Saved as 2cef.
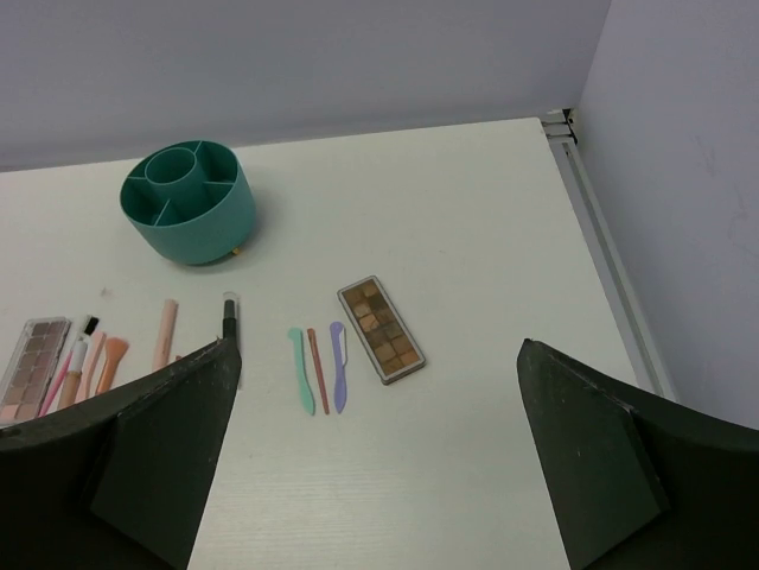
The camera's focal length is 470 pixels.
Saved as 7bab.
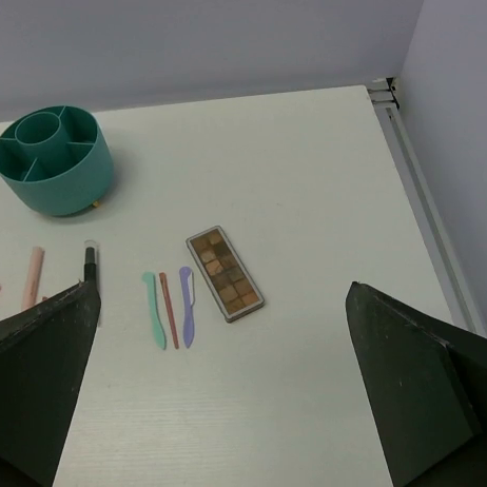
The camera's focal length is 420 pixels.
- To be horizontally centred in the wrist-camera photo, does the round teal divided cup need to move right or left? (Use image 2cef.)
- Right.
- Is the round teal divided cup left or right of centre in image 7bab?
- Left.
